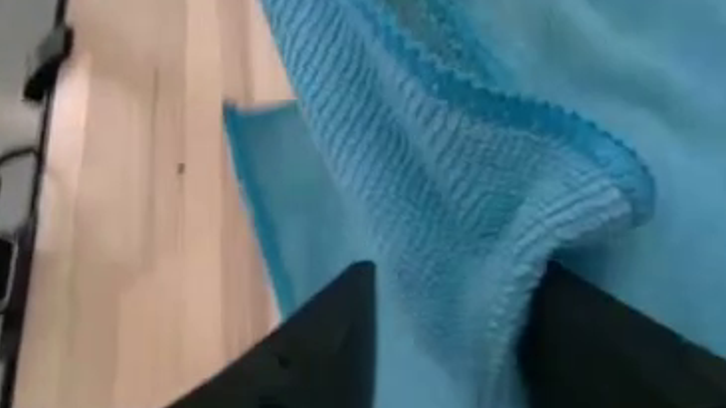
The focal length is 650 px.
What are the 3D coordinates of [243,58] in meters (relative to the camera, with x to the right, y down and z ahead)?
(-0.051, -0.062, 0.277)

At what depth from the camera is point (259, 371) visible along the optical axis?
6.8 centimetres

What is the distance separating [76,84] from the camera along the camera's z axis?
0.394 metres

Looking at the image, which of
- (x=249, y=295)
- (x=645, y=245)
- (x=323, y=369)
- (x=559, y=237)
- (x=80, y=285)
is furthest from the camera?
(x=80, y=285)

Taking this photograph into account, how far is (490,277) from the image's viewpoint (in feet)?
0.331

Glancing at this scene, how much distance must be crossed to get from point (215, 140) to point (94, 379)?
11.4 cm

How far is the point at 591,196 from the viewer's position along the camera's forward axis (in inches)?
3.56

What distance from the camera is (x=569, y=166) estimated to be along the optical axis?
0.093 m

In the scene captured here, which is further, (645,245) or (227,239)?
(227,239)

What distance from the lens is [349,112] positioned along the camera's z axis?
0.108 meters

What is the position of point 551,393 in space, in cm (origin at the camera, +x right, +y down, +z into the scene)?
(2.6, 2.6, 9.1)

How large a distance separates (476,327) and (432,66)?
42 millimetres

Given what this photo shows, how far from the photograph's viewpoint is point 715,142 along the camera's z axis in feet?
0.437

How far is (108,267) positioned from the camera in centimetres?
30.1

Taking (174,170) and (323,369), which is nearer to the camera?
(323,369)

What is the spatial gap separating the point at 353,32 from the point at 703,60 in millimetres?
86

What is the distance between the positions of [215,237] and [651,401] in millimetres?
206

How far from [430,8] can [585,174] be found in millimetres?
41

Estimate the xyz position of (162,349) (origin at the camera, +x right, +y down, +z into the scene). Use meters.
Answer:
(-0.077, 0.056, 0.253)

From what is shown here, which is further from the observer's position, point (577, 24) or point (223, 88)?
point (223, 88)

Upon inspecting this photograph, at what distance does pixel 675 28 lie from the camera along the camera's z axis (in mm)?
147

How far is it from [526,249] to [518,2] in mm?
67

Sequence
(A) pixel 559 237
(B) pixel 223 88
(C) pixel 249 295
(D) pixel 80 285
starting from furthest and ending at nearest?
(D) pixel 80 285
(B) pixel 223 88
(C) pixel 249 295
(A) pixel 559 237
